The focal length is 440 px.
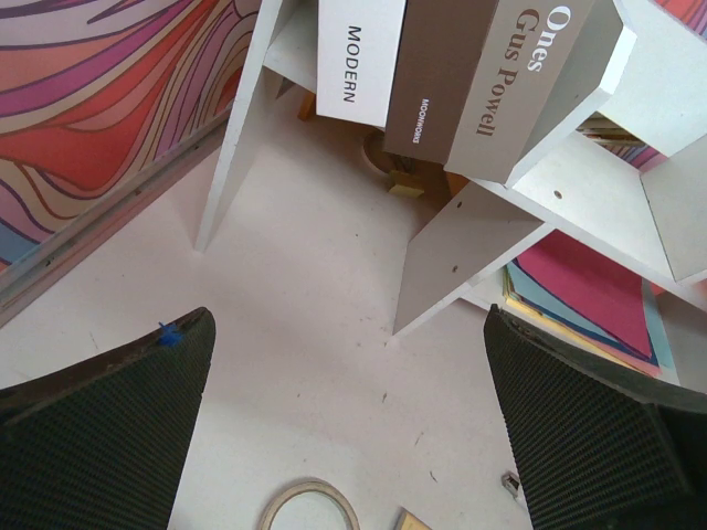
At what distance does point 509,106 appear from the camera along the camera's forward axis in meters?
0.246

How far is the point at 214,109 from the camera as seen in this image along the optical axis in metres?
0.615

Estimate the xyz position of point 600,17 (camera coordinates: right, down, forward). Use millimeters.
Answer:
(157, -157, 273)

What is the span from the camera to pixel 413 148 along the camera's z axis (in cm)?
26.5

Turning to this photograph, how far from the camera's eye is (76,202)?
45.4 cm

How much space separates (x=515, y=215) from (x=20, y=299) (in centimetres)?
43.9

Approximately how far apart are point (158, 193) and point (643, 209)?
0.495m

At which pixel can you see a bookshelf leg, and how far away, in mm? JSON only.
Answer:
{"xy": [465, 236], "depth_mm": 453}

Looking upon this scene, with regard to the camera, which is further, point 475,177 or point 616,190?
point 616,190

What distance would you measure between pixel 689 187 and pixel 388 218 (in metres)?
0.341

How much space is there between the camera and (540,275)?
1.548 ft

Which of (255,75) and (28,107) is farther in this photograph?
(28,107)

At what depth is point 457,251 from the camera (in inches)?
17.91

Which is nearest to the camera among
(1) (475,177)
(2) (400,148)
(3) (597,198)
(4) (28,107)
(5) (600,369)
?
(5) (600,369)

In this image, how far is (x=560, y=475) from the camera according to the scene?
9.5 cm

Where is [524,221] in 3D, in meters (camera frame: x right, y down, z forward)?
(0.142, -0.036, 0.361)

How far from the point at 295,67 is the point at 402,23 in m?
0.088

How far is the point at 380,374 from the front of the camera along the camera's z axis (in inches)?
18.94
